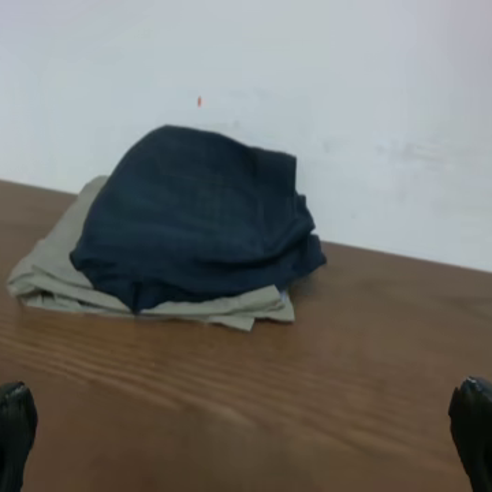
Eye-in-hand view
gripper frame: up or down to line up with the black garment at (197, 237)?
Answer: down
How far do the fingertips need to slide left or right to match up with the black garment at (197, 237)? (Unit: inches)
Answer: 2 left
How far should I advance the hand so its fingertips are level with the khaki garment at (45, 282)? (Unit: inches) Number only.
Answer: 11
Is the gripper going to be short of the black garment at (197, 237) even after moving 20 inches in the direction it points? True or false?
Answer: false
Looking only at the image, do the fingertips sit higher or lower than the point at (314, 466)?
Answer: higher
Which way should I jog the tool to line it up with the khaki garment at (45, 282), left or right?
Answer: left
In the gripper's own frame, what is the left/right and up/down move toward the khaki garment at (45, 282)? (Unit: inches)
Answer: 7 left, 6 down
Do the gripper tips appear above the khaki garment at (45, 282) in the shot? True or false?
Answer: false
